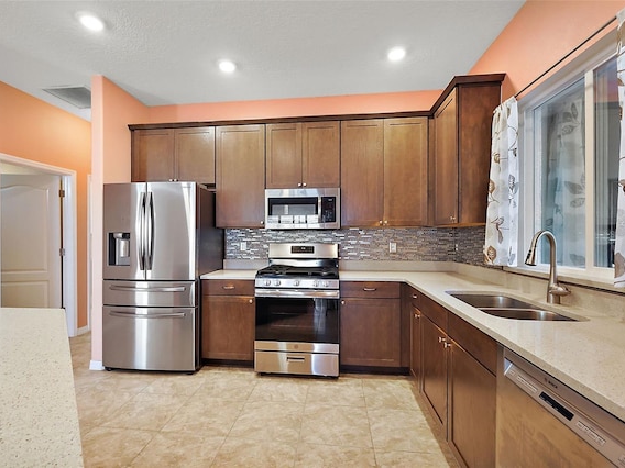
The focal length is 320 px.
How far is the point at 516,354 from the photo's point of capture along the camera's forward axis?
117 centimetres

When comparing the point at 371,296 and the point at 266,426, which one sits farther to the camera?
the point at 371,296

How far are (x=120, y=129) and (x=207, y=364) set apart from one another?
2484 mm

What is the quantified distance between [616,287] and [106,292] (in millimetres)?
3475

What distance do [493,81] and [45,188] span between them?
463cm

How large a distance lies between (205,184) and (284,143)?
3.05 ft

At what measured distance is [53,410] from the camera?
590 mm

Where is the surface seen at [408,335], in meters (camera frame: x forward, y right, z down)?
(2.81, 0.82, 0.87)

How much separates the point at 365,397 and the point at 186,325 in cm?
164

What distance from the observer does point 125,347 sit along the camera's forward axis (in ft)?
9.37

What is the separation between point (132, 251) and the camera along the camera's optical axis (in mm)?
2827

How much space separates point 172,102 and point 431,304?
3.35 m

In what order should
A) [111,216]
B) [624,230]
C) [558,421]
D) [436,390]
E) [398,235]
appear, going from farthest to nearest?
[398,235] → [111,216] → [436,390] → [624,230] → [558,421]

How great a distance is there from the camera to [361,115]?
3174mm

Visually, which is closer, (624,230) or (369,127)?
(624,230)

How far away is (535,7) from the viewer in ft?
6.70

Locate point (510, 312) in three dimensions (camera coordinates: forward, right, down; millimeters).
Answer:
(1838, 1082, 433)

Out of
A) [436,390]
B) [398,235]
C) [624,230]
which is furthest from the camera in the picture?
[398,235]

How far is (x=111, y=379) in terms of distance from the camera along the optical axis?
2746mm

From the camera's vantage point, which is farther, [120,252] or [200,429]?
[120,252]

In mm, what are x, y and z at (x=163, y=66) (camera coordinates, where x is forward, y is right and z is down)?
(2779, -1315, -1475)

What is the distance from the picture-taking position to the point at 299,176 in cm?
323

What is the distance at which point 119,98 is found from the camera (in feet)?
10.3
